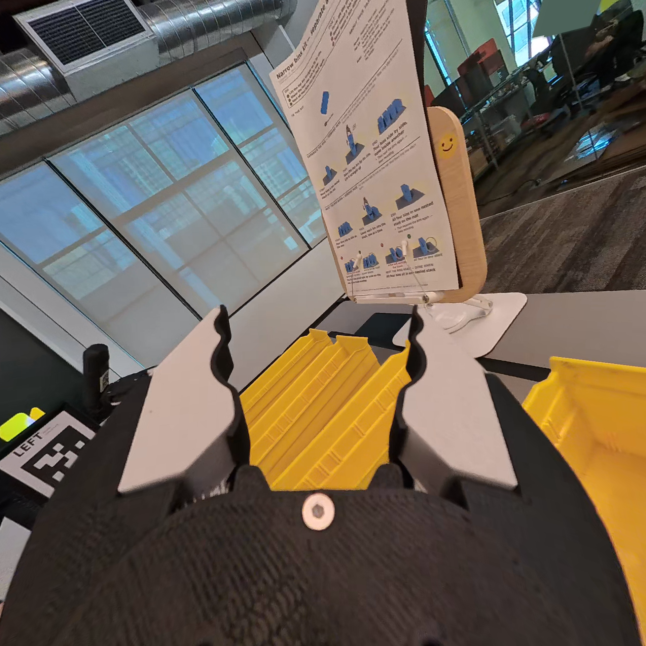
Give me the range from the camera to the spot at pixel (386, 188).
39.5 cm
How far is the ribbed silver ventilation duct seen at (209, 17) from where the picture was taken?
214.6 cm
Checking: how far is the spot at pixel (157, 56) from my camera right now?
205.6 cm
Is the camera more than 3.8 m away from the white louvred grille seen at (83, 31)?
No
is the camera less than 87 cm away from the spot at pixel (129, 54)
No
